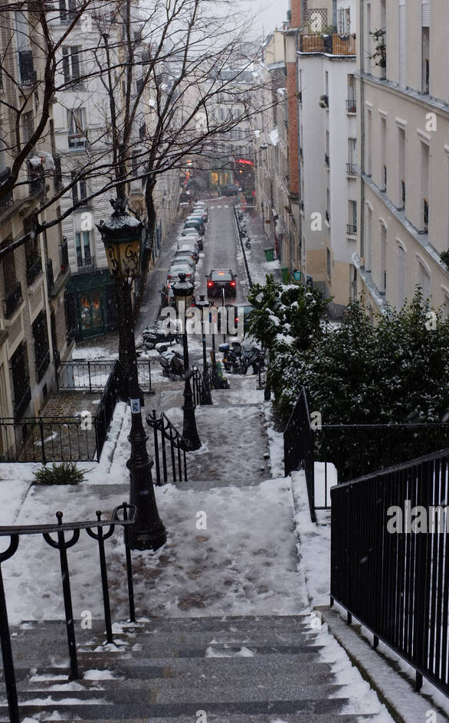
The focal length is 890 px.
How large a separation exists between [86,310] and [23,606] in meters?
32.3

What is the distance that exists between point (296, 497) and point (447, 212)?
8.70 m

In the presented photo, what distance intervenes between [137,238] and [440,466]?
231 inches

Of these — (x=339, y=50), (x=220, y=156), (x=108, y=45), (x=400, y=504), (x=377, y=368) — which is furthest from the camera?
(x=339, y=50)

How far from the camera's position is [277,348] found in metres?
15.2

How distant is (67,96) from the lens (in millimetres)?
37392

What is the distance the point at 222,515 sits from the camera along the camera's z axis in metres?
10.0

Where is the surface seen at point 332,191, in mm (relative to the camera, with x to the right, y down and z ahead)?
(4460, -7042, 36966)

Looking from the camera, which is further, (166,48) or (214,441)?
(166,48)

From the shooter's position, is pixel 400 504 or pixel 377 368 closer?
pixel 400 504

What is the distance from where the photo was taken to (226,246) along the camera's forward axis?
6336cm

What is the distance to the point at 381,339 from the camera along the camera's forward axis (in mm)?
12228

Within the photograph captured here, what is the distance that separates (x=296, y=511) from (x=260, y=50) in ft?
55.9

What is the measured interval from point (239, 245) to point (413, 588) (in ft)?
196

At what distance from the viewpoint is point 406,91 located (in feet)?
63.9

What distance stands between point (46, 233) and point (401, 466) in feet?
79.1

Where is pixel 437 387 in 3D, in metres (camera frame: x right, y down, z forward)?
(2.83, 0.35, 11.90)

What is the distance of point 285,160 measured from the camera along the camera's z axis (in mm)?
54524

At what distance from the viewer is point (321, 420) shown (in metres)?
11.7

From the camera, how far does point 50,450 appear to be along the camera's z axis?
2026 cm

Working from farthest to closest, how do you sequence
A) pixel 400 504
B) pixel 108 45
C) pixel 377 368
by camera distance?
pixel 108 45
pixel 377 368
pixel 400 504

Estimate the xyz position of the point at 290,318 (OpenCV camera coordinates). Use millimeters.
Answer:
(1202, -788, 16188)

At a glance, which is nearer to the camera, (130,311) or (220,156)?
(130,311)
